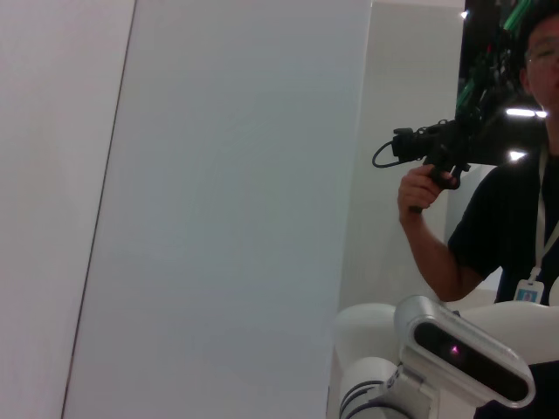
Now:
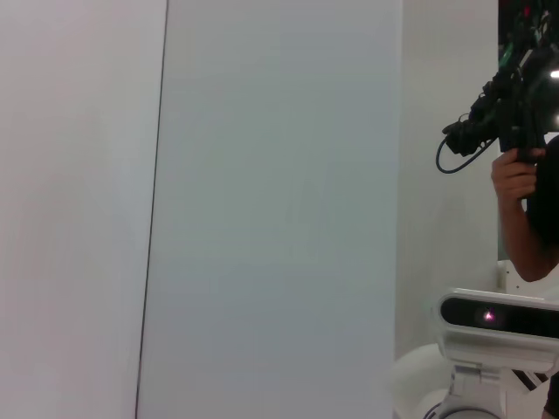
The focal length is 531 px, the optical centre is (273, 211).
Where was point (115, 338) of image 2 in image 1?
[47, 332]
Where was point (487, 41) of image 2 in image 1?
[448, 73]
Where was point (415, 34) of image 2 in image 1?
[380, 59]
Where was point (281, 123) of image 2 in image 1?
[240, 130]
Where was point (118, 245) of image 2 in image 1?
[60, 237]
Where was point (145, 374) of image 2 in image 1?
[76, 372]
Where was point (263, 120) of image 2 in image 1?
[222, 125]
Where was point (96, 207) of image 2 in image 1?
[40, 195]
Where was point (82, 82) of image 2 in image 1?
[38, 66]
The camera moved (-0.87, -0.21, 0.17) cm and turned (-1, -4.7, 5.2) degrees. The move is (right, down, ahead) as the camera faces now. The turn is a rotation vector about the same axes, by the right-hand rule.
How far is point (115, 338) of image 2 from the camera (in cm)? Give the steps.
In image 1: (47, 332)
Lens distortion: small
Without the rotation = (47, 332) rotated by (1, 4.7, -5.2) degrees = (108, 336)
Disparity in x = 108 - 115 = -7 px, too small to triangulate
Depth ~ 76.0 cm
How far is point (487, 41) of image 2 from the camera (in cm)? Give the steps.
In image 1: (448, 73)
Lens distortion: small
Without the rotation = (448, 73) rotated by (1, 4.7, -5.2) degrees = (484, 41)
Disparity in x = 484 - 487 = -3 px, too small to triangulate
Depth ~ 155.6 cm
